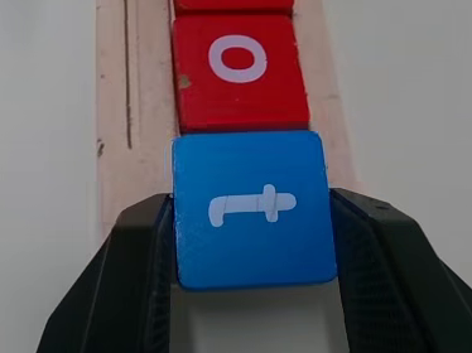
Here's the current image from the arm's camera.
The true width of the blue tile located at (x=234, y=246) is 30 mm.
